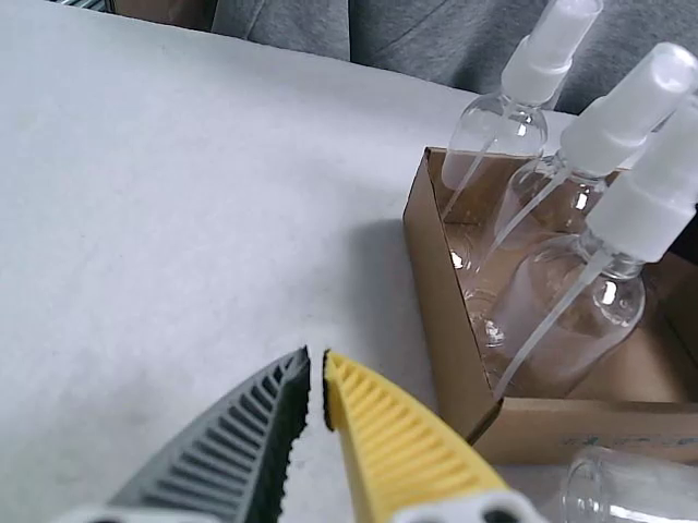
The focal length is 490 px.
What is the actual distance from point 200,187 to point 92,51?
0.544 feet

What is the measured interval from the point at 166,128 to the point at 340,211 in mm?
131

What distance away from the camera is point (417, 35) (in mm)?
420

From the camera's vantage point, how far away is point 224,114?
343 mm

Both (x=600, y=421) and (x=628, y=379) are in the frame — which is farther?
(x=628, y=379)

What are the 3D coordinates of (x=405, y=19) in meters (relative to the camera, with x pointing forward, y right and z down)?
(0.411, 0.046, -0.203)

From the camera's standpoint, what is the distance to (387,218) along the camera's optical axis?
304mm

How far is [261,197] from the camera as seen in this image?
0.30 meters

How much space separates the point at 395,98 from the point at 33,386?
0.31 metres

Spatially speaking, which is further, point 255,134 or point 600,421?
point 255,134

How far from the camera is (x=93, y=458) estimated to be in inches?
7.37

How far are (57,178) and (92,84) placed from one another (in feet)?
0.31

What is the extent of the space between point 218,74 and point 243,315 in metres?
0.22

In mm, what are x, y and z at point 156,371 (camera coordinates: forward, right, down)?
(214, -84, 47)

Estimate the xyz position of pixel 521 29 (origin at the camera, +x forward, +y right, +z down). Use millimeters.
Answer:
(403, 140, -191)

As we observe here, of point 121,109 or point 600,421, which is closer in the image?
point 600,421

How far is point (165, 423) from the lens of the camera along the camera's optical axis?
199 millimetres

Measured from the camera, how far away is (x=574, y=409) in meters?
0.17

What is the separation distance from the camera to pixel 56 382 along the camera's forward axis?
20.4 centimetres

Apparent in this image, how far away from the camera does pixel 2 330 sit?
0.706 feet

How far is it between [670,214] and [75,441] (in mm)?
215
